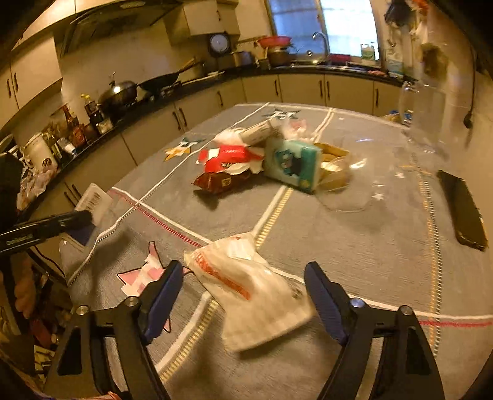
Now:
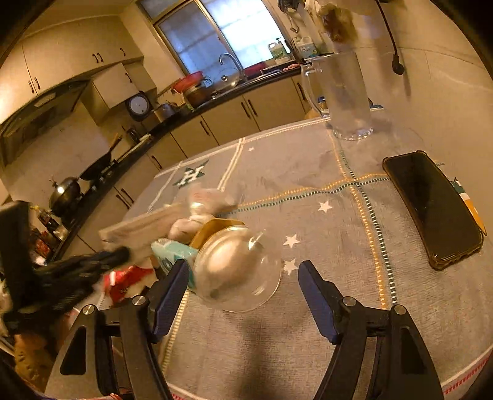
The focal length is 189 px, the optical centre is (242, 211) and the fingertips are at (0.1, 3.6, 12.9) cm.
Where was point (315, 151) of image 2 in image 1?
[393, 142]
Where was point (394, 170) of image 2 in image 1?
[443, 180]
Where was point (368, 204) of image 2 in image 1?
[427, 186]
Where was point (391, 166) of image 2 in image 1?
[442, 177]
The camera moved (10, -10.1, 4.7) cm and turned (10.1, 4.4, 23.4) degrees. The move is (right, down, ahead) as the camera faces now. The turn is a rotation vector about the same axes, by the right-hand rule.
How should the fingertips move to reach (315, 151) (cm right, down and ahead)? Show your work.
Same point in image 1: (393, 142)
Lens distortion: too large to triangulate
Depth ≈ 28.7 cm
Right of the camera ≈ 12.1 cm
Down from the camera ≈ -10.1 cm
Offset = (right, down, depth) - fingertips = (12.1, -10.1, 28.7) - (0.1, 3.6, 12.9) = (12.0, -13.7, 15.8) cm
Would the fingertips close on that exact spot? no
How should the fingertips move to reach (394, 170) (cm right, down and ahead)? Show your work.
Same point in image 1: (443, 180)
Lens distortion: too large to triangulate
Depth ≈ 17.3 cm
Right of the camera ≈ 18.7 cm
Down from the camera ≈ -5.2 cm
Offset = (right, down, depth) - fingertips = (18.7, -5.2, 17.3) - (0.1, 3.6, 12.9) = (18.6, -8.8, 4.4) cm
Would the fingertips close on that exact spot? no
